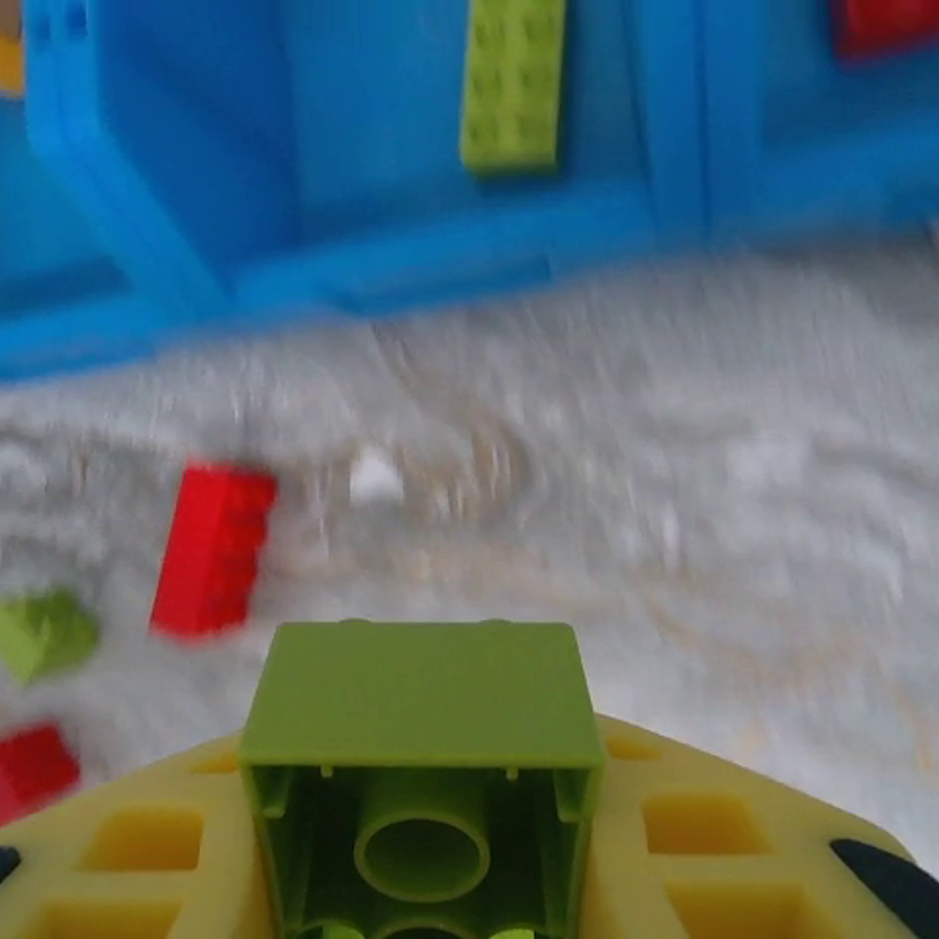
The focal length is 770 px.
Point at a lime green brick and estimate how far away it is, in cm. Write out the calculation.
Location: (511, 112)
Endpoints: (466, 83), (560, 89)
Span in the image = sqrt((560 - 466)^2 + (89 - 83)^2) = 94 px
Real span ≈ 3.0 cm
Distance = focal length * real span / span in the image = 770 * 3.0 / 94 = 24.6 cm
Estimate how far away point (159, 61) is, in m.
0.22
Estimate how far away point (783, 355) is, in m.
0.24
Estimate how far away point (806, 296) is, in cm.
23.7
